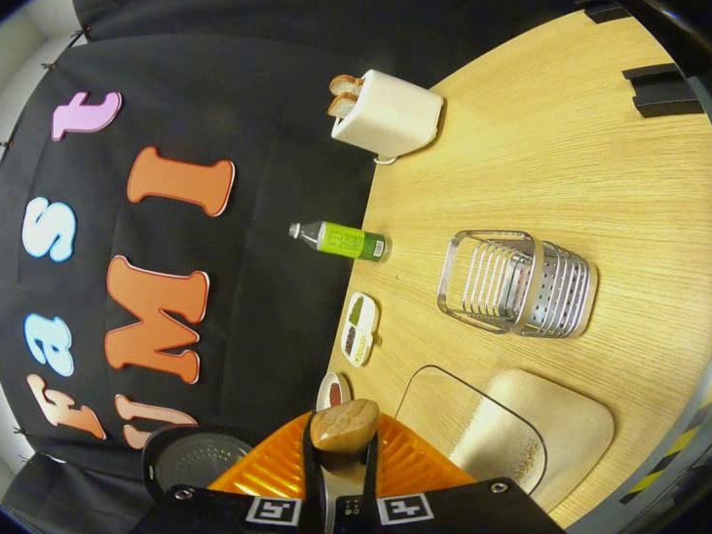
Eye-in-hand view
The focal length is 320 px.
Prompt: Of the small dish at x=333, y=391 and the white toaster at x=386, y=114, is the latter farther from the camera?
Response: no

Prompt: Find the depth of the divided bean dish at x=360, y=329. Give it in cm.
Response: 67 centimeters

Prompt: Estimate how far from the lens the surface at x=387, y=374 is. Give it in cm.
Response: 55 centimeters

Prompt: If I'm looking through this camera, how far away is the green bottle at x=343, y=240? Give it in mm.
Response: 587 millimeters

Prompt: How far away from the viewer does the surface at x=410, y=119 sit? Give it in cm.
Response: 46 centimeters

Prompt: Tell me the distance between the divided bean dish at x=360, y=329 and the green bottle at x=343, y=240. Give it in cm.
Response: 23 centimeters

